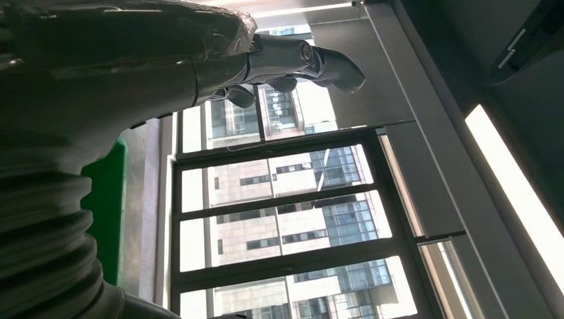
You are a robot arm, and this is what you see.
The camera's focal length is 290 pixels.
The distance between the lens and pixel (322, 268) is 238 cm.
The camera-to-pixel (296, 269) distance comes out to 239 cm.
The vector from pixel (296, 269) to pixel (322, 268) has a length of 22 cm.
